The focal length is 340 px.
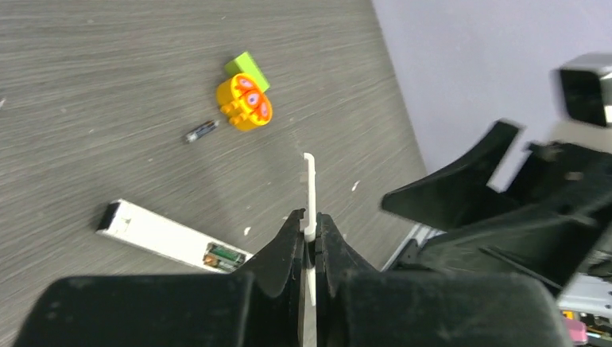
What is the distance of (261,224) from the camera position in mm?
416

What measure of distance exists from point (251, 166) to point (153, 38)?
17.2 cm

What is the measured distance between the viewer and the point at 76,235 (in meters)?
0.278

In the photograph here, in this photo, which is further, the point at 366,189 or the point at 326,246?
the point at 366,189

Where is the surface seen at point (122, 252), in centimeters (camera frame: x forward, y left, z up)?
(30.0, 16.0, -6.9)

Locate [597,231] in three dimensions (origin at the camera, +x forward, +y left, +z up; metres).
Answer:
(0.178, -0.156, -0.031)

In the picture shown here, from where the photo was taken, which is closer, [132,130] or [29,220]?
[29,220]

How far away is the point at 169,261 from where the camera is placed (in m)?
0.327

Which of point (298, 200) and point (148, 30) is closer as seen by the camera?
point (148, 30)

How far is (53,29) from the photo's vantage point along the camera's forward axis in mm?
289

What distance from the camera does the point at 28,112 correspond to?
0.268m

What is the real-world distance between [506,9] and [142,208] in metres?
0.686

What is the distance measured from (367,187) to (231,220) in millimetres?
288

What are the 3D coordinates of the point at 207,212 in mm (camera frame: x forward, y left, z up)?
(366, 105, -42)

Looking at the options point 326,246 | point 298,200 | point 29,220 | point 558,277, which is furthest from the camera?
point 298,200

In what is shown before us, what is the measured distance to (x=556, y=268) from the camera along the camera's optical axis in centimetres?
18.9

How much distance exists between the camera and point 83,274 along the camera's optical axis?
0.277 meters

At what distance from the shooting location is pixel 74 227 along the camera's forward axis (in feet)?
0.912

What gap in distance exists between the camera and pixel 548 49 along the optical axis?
0.602 metres

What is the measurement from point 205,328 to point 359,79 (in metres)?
0.643

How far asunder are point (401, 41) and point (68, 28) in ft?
2.054

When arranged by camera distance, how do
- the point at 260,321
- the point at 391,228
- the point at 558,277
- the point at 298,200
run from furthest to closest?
the point at 391,228
the point at 298,200
the point at 558,277
the point at 260,321

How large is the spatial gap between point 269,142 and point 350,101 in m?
0.219
